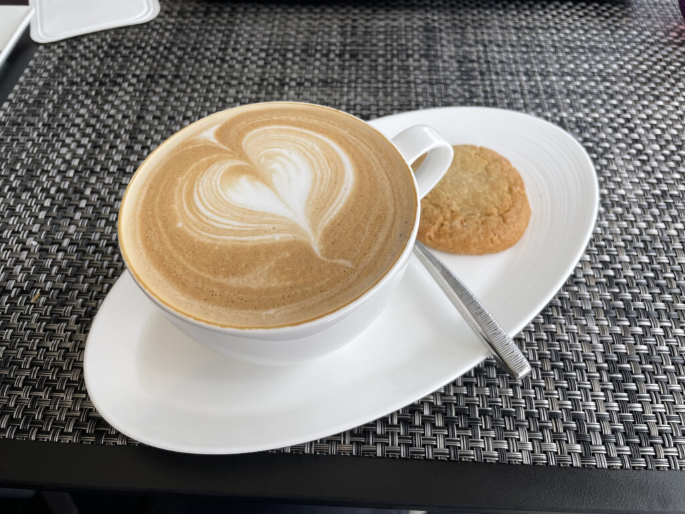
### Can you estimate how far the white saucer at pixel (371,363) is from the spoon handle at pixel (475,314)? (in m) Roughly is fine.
0.04

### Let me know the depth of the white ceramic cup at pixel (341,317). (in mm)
245

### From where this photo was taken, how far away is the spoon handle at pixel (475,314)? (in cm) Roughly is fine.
28

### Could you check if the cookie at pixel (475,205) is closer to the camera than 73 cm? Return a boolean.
true

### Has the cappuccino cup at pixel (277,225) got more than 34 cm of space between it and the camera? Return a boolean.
false

